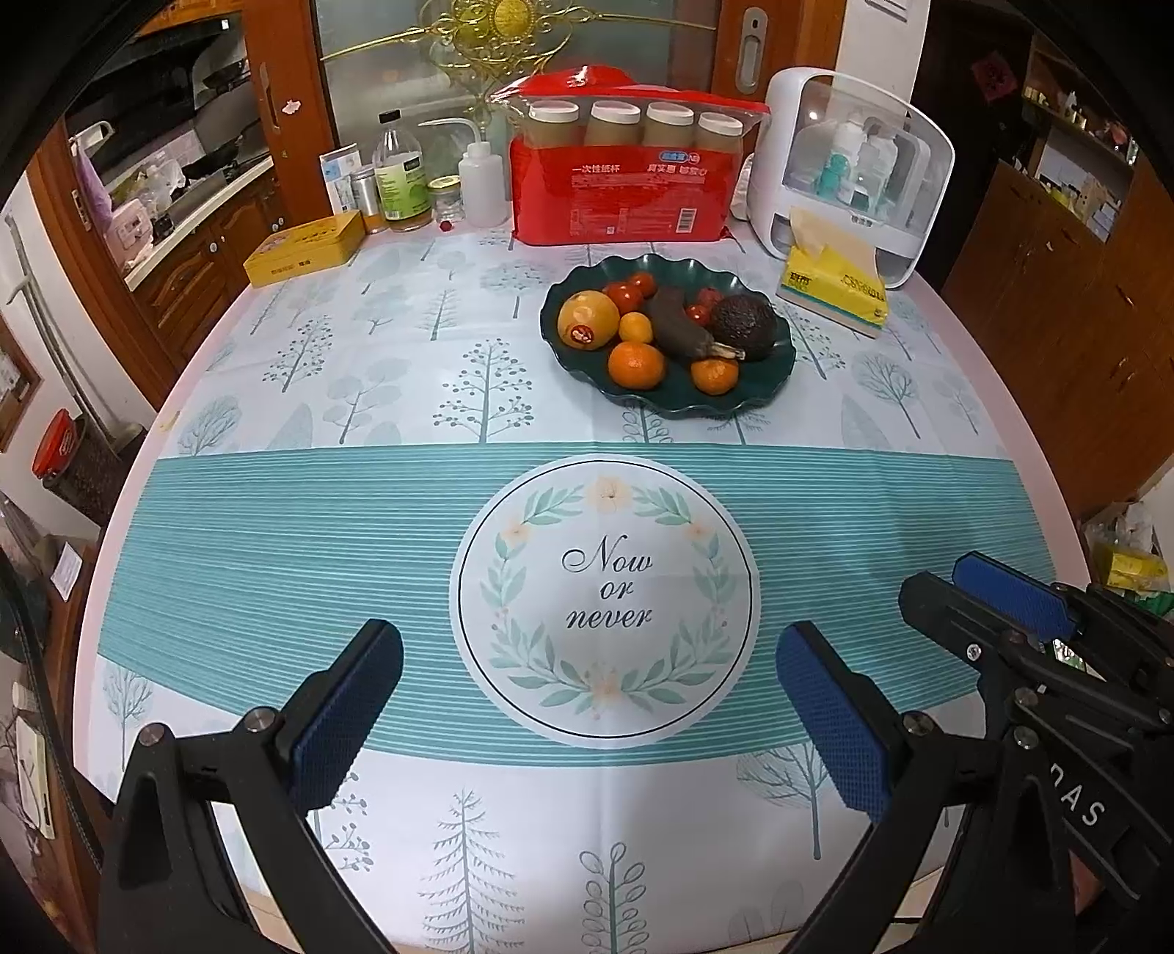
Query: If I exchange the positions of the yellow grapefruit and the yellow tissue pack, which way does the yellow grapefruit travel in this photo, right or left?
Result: right
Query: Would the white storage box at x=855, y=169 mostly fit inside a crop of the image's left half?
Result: no
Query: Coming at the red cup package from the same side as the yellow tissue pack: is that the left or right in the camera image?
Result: right
